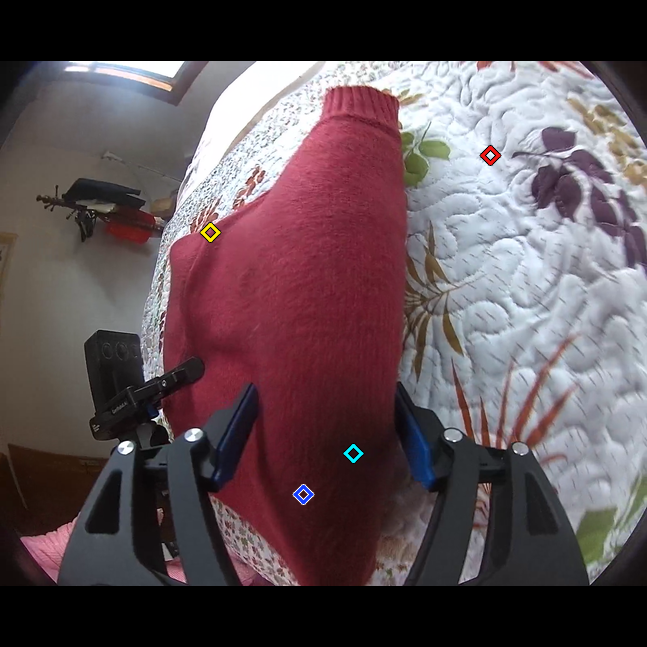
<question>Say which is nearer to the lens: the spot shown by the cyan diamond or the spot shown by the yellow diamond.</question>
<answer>the spot shown by the cyan diamond</answer>
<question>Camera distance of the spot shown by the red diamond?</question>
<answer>9.8 cm</answer>
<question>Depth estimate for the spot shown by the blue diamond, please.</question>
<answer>8.8 cm</answer>
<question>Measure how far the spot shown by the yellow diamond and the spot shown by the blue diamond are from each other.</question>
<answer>20.4 cm</answer>
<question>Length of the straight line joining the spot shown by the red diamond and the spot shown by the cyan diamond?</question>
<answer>17.7 cm</answer>
